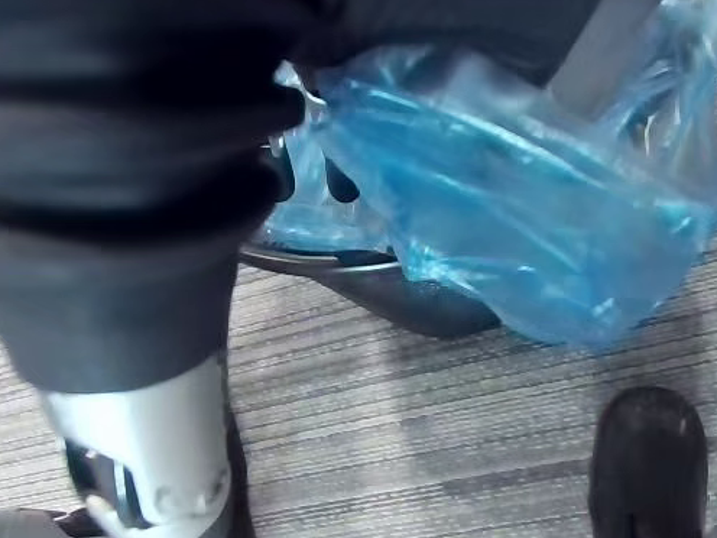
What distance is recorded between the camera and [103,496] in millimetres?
142

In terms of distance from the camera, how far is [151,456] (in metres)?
0.122

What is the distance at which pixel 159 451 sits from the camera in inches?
4.82

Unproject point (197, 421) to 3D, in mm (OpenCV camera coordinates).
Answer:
(-44, 42, 119)

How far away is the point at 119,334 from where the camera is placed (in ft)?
0.233

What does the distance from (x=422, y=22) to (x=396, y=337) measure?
13.97 inches

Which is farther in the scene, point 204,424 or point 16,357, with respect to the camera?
point 204,424

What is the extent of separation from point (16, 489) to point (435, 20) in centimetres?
60.0

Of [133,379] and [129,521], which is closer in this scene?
[133,379]

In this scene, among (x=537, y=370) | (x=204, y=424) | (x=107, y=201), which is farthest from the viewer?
(x=537, y=370)

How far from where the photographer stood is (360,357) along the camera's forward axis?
0.412m

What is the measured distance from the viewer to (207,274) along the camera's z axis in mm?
68

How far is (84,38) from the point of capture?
5.1 centimetres

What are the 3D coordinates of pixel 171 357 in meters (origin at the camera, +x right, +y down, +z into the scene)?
(-0.035, 0.017, 0.081)

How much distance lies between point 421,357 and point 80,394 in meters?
0.336

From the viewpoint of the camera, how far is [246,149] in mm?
62

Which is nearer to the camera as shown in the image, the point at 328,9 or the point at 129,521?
the point at 328,9

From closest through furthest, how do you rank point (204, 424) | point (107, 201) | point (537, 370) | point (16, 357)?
1. point (107, 201)
2. point (16, 357)
3. point (204, 424)
4. point (537, 370)

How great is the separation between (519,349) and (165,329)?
36.1 cm

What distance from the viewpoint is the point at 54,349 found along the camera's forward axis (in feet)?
0.251

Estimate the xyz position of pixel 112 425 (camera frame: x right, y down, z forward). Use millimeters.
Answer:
(-56, 36, 99)

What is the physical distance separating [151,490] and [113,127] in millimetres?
130

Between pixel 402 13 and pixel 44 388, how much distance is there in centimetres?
9.6
